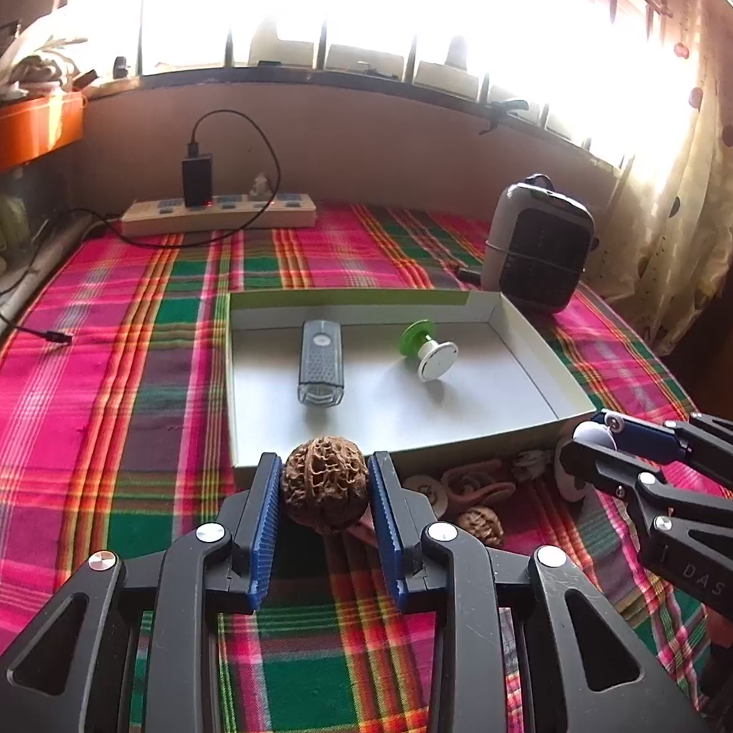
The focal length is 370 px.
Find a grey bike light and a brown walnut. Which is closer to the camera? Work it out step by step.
Grey bike light: pixel (320, 362), depth ≈ 22.4 cm
Brown walnut: pixel (323, 480), depth ≈ 10.0 cm
Depths: 10.0 < 22.4
Answer: brown walnut
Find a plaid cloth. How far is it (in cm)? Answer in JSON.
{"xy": [118, 441], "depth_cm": 19.0}
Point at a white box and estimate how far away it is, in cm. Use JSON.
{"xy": [413, 416], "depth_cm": 22.8}
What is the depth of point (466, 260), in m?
0.44
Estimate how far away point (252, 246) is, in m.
0.39
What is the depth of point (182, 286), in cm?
31.4
